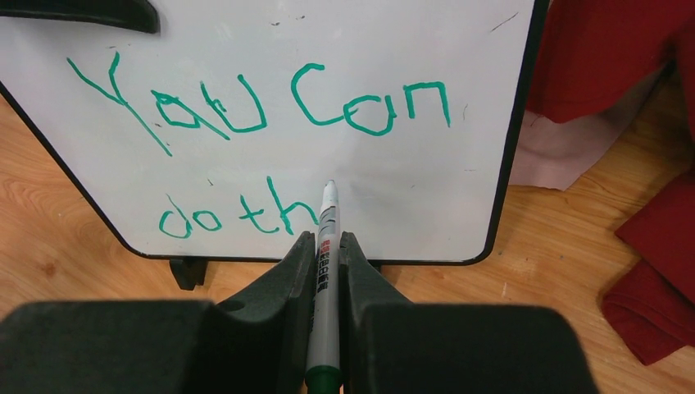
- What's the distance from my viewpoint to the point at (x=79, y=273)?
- That's 33.9 centimetres.
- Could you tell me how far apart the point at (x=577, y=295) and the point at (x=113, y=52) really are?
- About 34.9 centimetres apart.
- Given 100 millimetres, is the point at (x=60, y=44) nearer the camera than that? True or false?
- False.
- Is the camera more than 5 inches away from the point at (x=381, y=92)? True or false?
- True.
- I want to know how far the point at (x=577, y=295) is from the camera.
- The camera is 26.5 centimetres from the point at (x=577, y=295).
